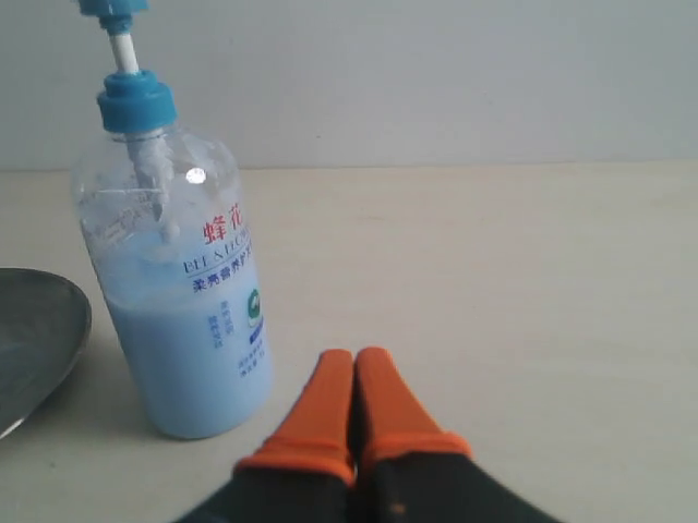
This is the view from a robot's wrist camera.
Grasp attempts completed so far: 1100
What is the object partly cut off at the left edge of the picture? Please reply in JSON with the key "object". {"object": "dark grey dish"}
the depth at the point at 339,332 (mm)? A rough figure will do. 422 mm
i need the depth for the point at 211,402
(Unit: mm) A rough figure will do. 328 mm
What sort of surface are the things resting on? A pale beige tabletop
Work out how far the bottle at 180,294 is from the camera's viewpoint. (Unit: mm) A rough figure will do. 283 mm
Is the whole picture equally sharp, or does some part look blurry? The bottom foreground is blurry
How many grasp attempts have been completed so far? 1100 grasp attempts
